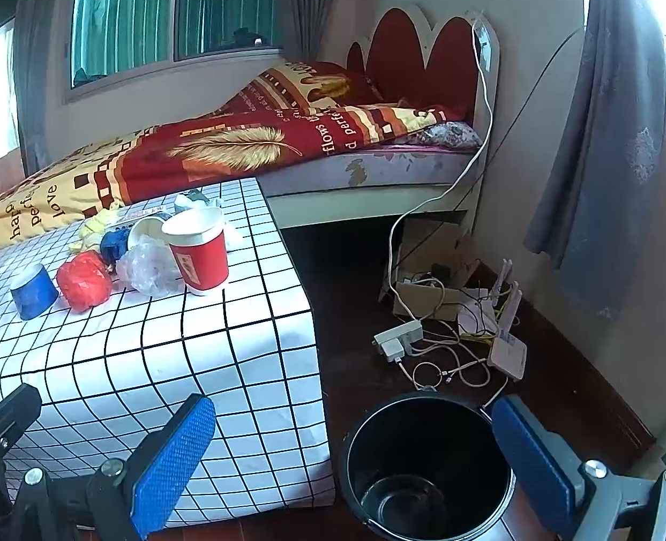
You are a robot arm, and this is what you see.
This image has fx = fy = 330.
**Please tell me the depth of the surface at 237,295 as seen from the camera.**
Roughly 0.339 meters.

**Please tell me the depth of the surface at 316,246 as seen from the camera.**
Roughly 1.265 meters.

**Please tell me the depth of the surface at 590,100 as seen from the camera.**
Roughly 0.453 meters.

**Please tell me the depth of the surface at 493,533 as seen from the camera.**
Roughly 0.418 meters.

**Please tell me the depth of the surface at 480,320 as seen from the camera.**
Roughly 0.905 meters.

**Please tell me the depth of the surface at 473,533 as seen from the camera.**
Roughly 0.260 meters.

